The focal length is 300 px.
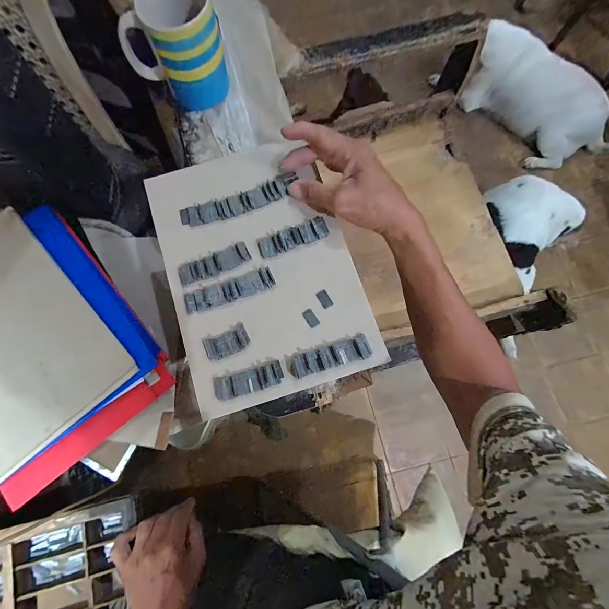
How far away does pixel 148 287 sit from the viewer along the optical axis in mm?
458

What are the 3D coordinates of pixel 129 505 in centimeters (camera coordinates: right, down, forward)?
(-25.1, 28.7, 40.2)

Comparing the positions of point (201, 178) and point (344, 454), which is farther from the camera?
point (344, 454)

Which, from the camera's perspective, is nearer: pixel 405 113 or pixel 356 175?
pixel 356 175

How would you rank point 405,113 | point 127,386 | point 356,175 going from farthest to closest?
1. point 405,113
2. point 127,386
3. point 356,175

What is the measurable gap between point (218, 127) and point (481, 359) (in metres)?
0.42

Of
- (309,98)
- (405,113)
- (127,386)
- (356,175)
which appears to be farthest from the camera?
(309,98)

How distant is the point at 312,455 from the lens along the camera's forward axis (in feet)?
3.14

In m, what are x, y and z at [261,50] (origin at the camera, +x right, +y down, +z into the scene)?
(-0.074, -0.414, 0.528)

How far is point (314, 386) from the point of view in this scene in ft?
1.04

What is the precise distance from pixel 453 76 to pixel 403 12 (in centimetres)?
112.2

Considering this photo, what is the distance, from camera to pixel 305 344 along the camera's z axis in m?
0.33

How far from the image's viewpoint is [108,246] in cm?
45.6

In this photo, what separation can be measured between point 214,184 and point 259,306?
16.5 centimetres

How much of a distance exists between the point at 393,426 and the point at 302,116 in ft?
3.85

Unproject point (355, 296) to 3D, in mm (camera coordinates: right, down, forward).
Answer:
(54, -7, 340)

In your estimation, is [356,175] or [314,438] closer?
[356,175]

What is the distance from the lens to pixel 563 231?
96.7 centimetres

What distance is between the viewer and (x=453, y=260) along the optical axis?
0.83m

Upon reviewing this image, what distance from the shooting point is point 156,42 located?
0.33 metres

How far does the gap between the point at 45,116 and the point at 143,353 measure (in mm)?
320

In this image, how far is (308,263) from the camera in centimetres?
35.0

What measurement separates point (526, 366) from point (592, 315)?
1.084 ft
